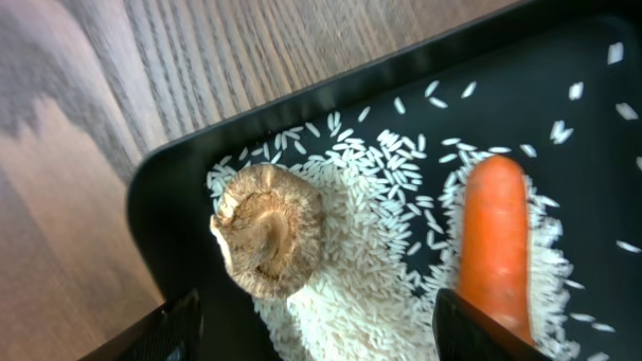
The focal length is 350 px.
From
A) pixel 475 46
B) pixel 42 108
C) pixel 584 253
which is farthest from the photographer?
pixel 42 108

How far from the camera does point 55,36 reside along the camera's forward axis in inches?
5.72

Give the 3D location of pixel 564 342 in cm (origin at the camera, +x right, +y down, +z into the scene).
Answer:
(10.3, 6.9, 14.3)

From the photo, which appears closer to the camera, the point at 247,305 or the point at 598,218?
the point at 598,218

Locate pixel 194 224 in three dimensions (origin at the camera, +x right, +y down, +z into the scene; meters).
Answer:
(-0.053, 0.019, 0.144)

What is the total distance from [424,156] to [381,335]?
83 millimetres

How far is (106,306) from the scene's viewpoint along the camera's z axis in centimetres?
17.7

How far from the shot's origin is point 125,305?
17.5 cm

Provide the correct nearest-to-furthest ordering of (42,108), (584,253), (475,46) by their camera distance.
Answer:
1. (475,46)
2. (584,253)
3. (42,108)

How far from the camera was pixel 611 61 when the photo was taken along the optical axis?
0.12 metres

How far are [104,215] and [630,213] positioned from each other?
223 mm

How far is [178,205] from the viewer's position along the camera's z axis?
136 millimetres

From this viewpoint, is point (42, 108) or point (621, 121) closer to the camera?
point (621, 121)

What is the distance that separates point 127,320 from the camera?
0.581ft

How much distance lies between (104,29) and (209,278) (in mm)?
113

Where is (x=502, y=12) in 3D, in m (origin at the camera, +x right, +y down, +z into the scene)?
(0.051, -0.047, 0.097)

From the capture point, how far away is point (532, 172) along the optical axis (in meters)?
0.13

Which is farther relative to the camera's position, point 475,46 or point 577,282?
point 577,282

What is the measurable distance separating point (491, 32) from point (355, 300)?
115 mm

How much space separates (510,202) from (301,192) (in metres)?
0.07

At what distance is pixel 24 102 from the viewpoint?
0.508 ft

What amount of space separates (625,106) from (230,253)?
0.478ft

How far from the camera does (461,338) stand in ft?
0.26
